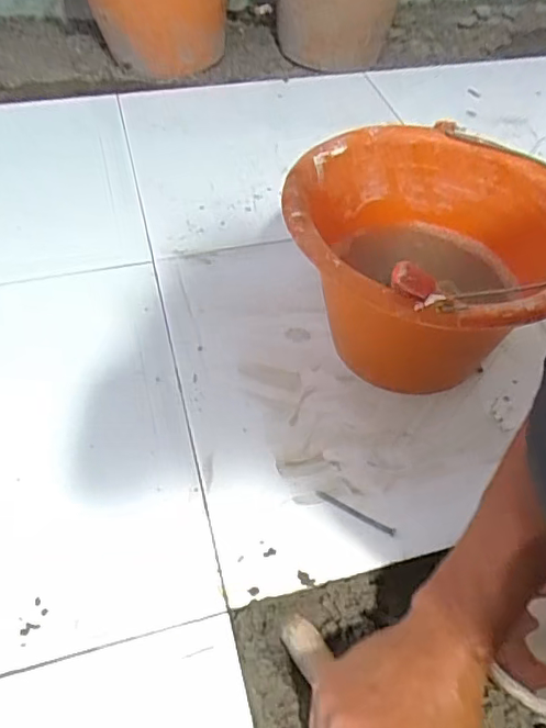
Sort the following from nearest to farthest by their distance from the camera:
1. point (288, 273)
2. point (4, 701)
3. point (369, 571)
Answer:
point (4, 701)
point (369, 571)
point (288, 273)

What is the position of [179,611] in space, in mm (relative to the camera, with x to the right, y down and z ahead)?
(-68, 180, 456)

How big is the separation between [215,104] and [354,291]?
64.0cm

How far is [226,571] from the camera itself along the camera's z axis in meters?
0.476

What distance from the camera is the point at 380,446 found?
1.799 ft

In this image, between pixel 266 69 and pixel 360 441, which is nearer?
pixel 360 441

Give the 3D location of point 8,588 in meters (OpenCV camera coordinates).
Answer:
(-0.194, 0.165, 0.466)

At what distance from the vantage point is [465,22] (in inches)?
53.35

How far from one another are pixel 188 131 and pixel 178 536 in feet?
2.171

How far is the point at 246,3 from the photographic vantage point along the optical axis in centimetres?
130.9

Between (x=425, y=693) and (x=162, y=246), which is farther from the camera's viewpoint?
(x=162, y=246)

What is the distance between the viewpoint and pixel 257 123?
38.50 inches

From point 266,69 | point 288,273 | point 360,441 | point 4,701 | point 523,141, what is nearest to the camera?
point 4,701

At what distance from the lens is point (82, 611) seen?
0.456 meters

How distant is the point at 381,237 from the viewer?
2.046 feet

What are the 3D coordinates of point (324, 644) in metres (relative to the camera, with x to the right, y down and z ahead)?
(0.037, 0.200, 0.441)

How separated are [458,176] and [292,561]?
0.393 m

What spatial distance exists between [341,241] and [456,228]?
119 millimetres

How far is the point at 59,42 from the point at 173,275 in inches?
30.19

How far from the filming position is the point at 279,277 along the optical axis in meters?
0.690

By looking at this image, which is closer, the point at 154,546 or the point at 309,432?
the point at 154,546

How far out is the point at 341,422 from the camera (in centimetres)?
56.5

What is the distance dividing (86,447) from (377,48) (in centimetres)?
109.5
